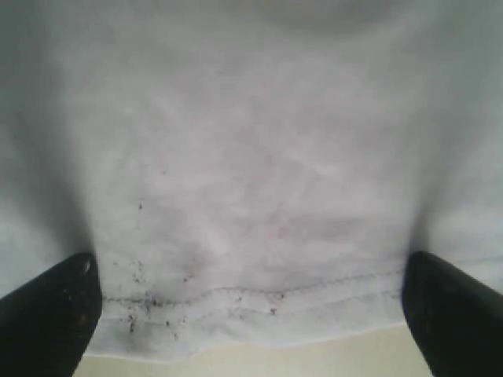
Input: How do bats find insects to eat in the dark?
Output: Many bats use echolocation, making high-pitched calls and listening for the echoes.
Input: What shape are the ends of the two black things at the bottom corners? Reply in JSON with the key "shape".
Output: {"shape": "rounded"}
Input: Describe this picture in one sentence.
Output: A close-up shows a whitish, creased cloth with a stitched edge and some dark marks, lying on a pale surface between two black gripper fingers.
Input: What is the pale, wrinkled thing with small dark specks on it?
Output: It is a piece of light-coloured cloth.
